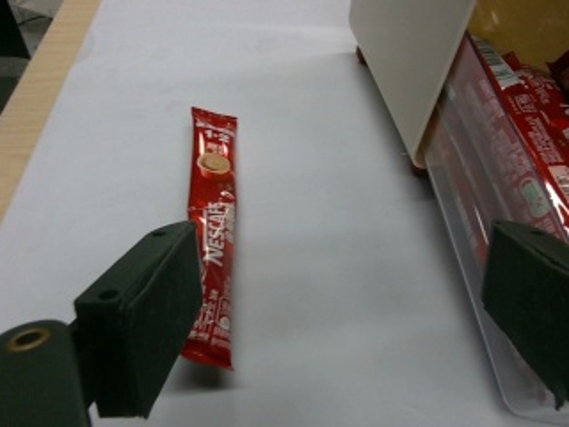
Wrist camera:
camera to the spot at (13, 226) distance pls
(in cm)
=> 17.9
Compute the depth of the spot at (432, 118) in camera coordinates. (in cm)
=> 16.9
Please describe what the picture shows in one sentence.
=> A red Nescafé stick sachet lies on a white surface between two dark gripper fingers, with a clear container of red packets on the right.
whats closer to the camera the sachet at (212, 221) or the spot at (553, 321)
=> spot at (553, 321)
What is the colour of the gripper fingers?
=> Very dark green or black
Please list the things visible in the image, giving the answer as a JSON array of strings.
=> ["red Nescafé stick sachet", "clear plastic container holding red packets", "white panel-like object", "white table covering", "wooden table edge", "dark gripper fingers"]
